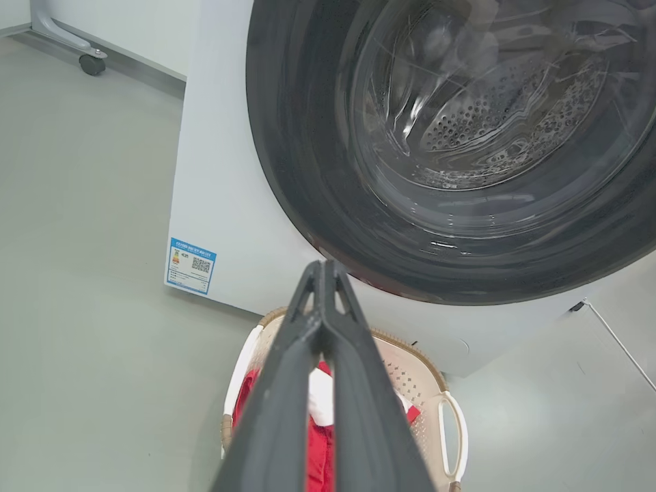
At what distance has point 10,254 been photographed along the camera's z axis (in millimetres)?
505

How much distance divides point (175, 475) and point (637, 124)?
25.91 inches

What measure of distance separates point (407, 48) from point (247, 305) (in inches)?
17.64

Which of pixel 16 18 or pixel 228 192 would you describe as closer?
pixel 228 192

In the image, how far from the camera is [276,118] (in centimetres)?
34.6

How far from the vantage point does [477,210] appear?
43.4 centimetres

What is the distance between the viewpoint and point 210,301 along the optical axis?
61.3 centimetres

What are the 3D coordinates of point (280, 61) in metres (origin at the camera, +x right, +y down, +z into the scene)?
(-0.044, -0.172, 0.315)

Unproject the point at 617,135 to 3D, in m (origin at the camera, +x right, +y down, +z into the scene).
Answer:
(0.304, -0.116, 0.350)

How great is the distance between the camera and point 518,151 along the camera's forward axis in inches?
15.70

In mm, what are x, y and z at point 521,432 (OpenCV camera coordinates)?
(434, 418, 725)

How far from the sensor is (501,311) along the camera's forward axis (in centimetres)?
52.3

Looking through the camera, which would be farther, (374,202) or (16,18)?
(16,18)

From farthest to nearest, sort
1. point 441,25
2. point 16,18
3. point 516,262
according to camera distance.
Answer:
1. point 16,18
2. point 516,262
3. point 441,25

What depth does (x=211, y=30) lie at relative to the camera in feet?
1.060

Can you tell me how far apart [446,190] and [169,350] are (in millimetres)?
474

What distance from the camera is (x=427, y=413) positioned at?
497 millimetres

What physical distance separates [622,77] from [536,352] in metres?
0.832

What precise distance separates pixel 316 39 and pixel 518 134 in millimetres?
250

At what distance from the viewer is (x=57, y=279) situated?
0.513 m

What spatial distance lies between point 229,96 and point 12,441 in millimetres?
466

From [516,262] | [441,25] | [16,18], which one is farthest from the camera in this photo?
[16,18]
